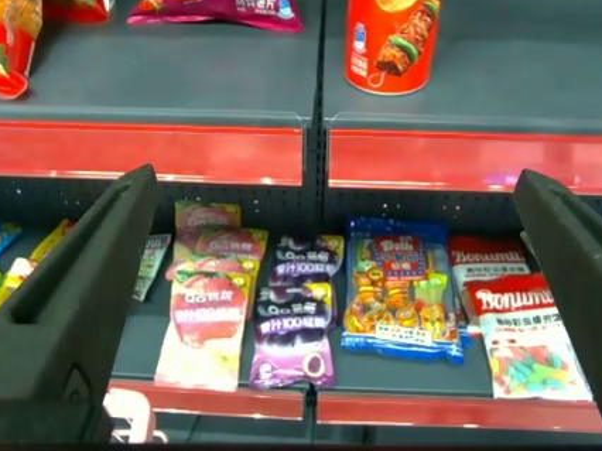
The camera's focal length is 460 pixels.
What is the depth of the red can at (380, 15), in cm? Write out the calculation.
Actual span ≈ 6.2 cm
Edges: (348, 14), (438, 19)
Span in the image = sqrt((438 - 348)^2 + (19 - 14)^2) = 90 px
Depth = focal length * actual span / span in the image = 460 * 6.2 / 90 = 31.7 cm
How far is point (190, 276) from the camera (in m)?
0.669
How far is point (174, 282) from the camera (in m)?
0.662
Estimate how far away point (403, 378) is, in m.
0.594
